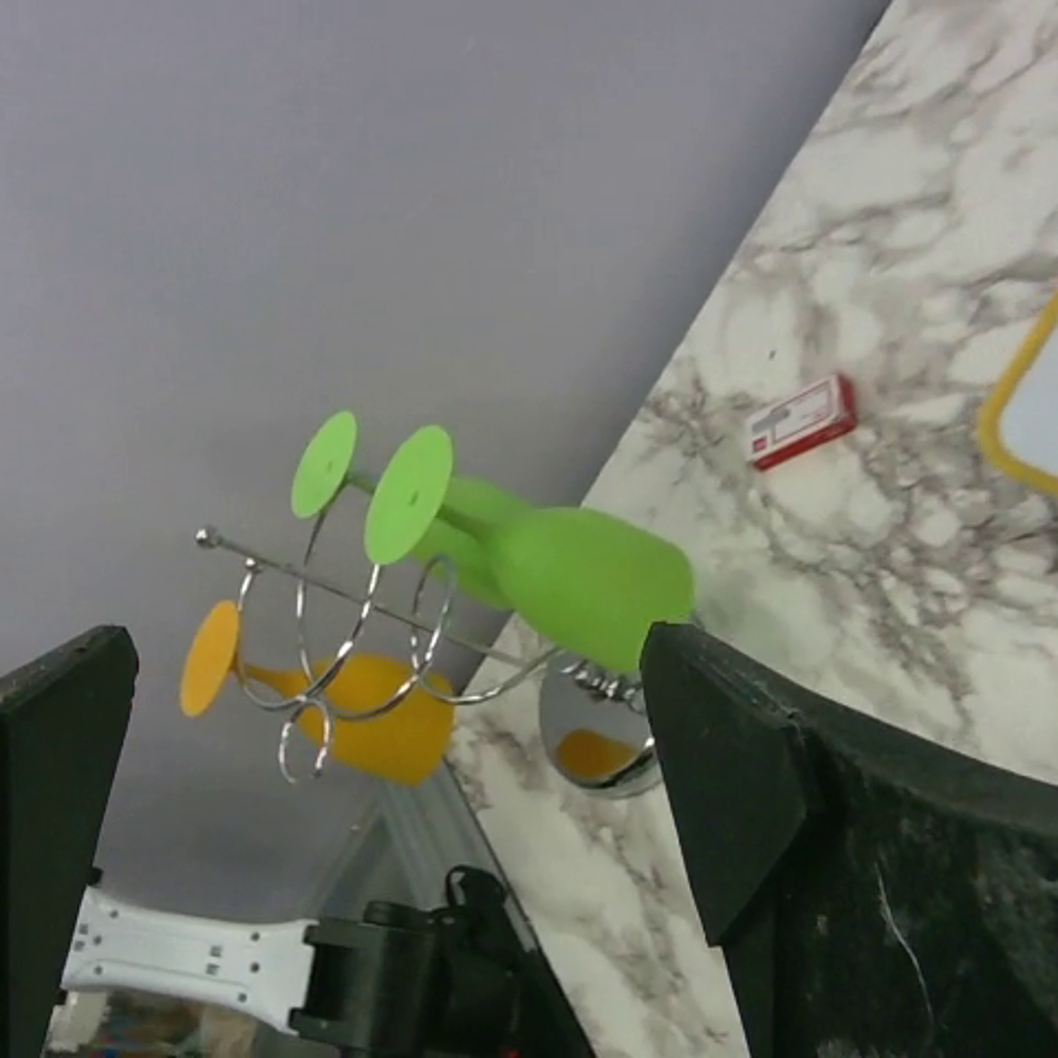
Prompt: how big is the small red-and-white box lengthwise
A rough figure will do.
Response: 7 centimetres

